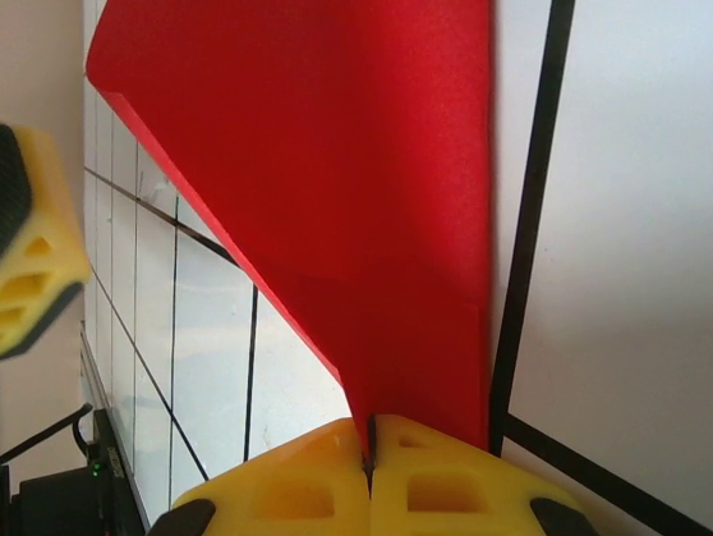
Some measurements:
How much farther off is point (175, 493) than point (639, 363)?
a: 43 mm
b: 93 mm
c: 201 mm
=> c
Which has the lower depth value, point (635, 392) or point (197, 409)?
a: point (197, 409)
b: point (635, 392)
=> b
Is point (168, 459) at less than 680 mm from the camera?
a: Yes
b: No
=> a
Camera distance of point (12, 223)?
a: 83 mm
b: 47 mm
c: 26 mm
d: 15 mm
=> a
